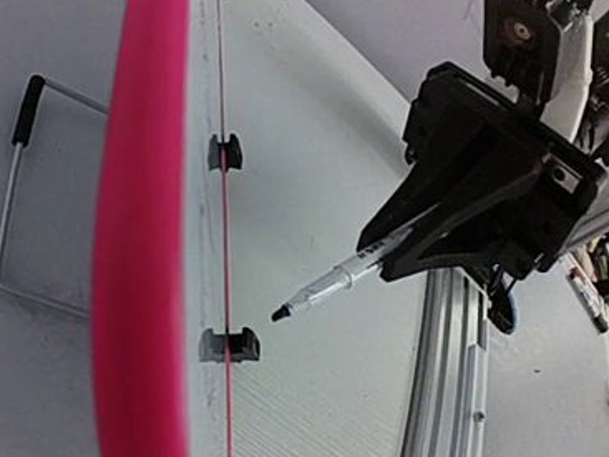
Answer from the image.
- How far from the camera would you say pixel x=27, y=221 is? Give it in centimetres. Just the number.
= 30.5
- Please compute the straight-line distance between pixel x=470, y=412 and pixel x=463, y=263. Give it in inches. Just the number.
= 12.0
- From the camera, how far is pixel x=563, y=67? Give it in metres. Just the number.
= 0.202
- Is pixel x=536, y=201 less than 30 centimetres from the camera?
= yes
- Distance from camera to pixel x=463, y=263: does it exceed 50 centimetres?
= no
